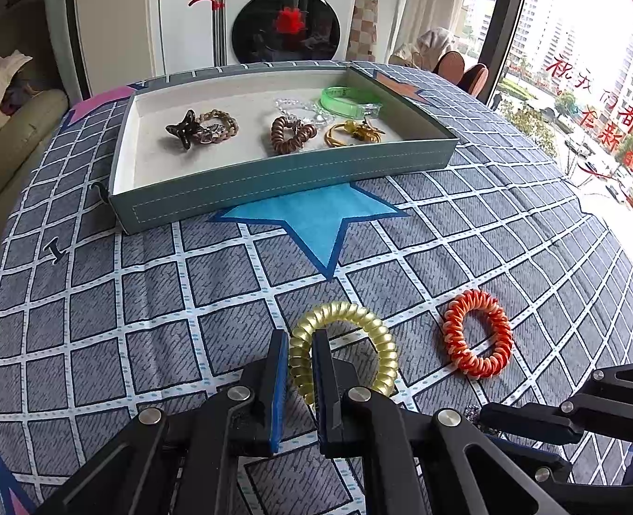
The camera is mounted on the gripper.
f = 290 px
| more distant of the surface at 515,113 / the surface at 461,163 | surface at 515,113 |
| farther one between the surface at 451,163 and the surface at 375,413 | surface at 451,163 |
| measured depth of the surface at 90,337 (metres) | 0.120 |
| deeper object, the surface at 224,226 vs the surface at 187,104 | surface at 187,104 |
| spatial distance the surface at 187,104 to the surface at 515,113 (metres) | 4.813 |
